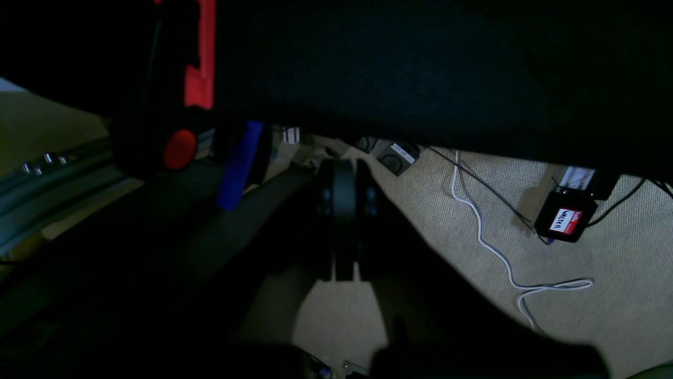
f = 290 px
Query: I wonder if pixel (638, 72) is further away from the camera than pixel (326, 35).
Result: no
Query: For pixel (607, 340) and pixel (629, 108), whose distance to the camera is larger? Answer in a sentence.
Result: I'd go with pixel (607, 340).
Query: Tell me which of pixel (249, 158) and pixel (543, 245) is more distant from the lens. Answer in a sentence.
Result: It would be pixel (543, 245).
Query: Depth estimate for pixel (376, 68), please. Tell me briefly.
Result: Maybe 5.2 in.
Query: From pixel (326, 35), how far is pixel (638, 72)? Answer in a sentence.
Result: I get 4.8 in.
